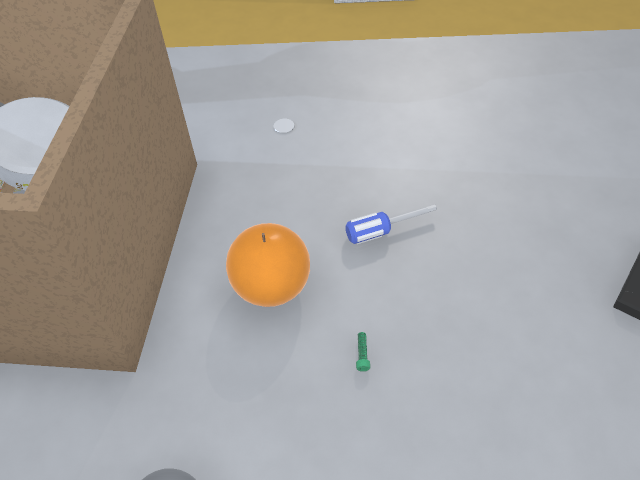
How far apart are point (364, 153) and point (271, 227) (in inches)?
7.88

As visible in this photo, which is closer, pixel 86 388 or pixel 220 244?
pixel 86 388

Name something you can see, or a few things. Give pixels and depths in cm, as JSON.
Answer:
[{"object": "screwdriver", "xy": [377, 224], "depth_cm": 60.6}]

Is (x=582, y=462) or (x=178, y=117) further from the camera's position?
(x=178, y=117)

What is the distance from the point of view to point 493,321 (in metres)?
0.561

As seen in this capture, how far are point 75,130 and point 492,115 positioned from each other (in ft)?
1.644

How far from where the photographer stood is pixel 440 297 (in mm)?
578

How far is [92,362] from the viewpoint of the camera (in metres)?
0.532

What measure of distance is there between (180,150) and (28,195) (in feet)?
0.886

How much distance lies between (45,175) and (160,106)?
203 millimetres

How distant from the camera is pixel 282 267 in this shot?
529 mm

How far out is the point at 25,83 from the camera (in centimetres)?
60.8

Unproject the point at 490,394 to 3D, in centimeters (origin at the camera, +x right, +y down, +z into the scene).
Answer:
(14.5, 13.2, 51.7)

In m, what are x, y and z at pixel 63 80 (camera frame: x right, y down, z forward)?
(-0.254, -0.158, 0.601)

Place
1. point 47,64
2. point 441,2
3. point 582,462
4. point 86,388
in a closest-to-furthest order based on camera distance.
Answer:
point 582,462
point 86,388
point 47,64
point 441,2

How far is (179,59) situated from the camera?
82.4 cm

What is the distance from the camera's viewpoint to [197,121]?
0.745m

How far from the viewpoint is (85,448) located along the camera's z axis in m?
0.500
